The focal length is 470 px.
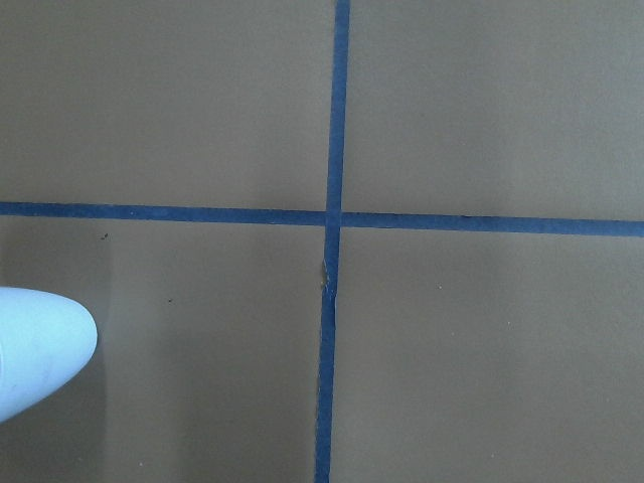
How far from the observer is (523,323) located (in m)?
0.305

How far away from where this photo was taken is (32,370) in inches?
9.00

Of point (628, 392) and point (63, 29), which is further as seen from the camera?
point (63, 29)

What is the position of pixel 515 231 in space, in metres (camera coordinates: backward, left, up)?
(-0.309, -0.128, 0.005)

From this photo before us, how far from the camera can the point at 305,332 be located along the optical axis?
12.35 inches

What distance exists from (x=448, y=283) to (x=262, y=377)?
0.459 feet

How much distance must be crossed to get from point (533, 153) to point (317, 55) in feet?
0.529

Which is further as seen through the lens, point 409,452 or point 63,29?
point 63,29

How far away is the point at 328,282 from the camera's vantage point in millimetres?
315

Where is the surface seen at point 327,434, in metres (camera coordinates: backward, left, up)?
(-0.309, -0.003, -0.129)

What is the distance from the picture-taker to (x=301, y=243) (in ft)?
1.040

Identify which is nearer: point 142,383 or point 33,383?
point 33,383

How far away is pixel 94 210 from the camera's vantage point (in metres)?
0.327

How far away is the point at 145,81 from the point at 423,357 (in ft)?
0.891

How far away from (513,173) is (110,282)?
286 mm

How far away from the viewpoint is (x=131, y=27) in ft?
1.091

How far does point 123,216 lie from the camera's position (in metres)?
0.325

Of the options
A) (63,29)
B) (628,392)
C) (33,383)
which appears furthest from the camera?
(63,29)

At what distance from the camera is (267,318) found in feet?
1.036

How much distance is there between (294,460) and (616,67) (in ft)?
1.114

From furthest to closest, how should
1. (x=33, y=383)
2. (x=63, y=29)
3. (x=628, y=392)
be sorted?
1. (x=63, y=29)
2. (x=628, y=392)
3. (x=33, y=383)

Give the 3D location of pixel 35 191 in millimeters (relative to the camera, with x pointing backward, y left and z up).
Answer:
(-330, 205, 34)

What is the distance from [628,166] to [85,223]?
372mm
